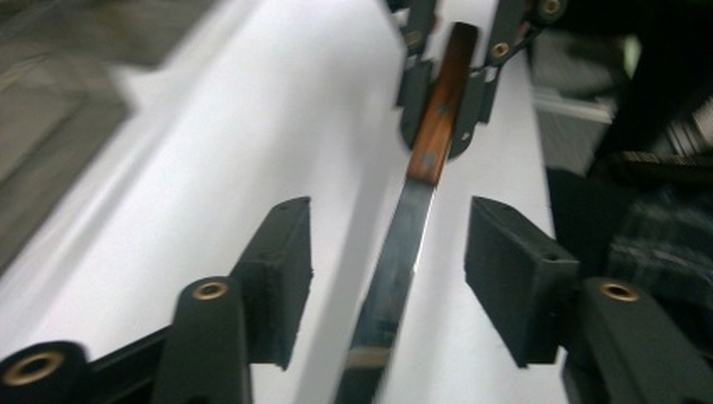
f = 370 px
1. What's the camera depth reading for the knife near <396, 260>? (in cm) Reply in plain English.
The knife near <396, 260> is at a depth of 12.0 centimetres.
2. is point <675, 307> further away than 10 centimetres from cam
yes
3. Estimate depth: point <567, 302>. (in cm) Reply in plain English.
Point <567, 302> appears at a camera distance of 7.0 centimetres.
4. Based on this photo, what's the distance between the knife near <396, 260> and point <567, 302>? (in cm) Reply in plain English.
The distance of the knife near <396, 260> from point <567, 302> is about 5.7 centimetres.
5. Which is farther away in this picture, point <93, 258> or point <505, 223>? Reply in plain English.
Comparing point <505, 223> and point <93, 258>, the more distant object is point <93, 258>.
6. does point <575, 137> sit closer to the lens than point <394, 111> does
no
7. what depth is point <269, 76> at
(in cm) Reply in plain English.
Point <269, 76> lies at roughly 26.5 centimetres from the camera.
